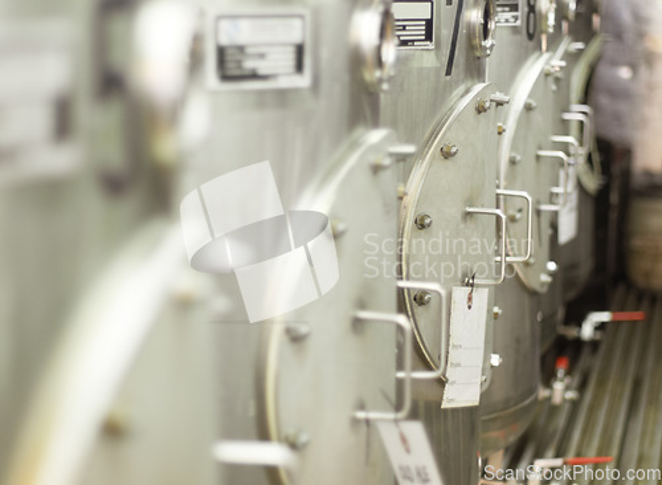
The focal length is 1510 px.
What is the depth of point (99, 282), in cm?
116.9
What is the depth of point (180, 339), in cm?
122.0
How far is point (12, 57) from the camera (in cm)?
111.9
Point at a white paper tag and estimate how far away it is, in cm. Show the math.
Pixel: (465, 347)
Edge pixels: (458, 407), (470, 288)
Apparent size = sqrt((470 - 458)^2 + (407 - 288)^2) = 120 px
Real size: about 15.0 cm
Distance from the camera = focal length * real size / apparent size = 1510 * 15.0 / 120 = 188.8 cm
